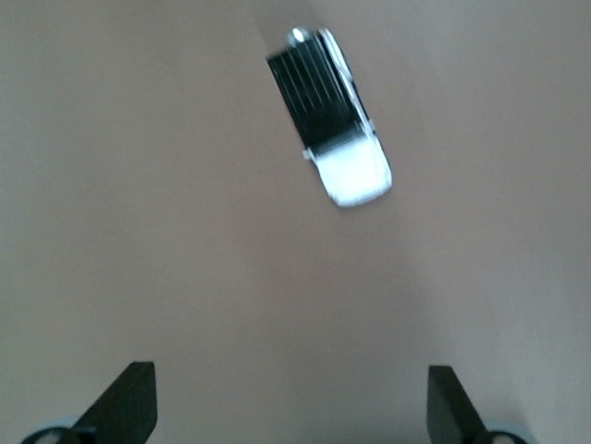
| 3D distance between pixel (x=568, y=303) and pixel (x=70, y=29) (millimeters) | 470 |
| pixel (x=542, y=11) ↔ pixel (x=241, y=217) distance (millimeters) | 282 |
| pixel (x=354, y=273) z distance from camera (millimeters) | 391 |
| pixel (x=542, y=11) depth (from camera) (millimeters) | 318 |
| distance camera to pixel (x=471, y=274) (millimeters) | 370 |
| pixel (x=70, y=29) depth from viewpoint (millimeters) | 397 |
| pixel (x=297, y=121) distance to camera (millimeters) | 323 |
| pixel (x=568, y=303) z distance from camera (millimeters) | 359 |
